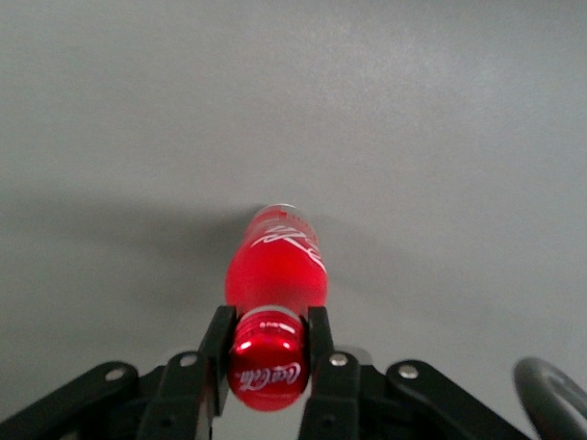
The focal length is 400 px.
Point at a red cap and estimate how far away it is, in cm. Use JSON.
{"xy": [268, 371], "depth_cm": 12.0}
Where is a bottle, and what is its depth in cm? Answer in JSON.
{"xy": [277, 273], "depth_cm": 16.4}
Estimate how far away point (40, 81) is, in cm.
29.2
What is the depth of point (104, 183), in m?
0.304
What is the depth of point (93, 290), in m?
0.316
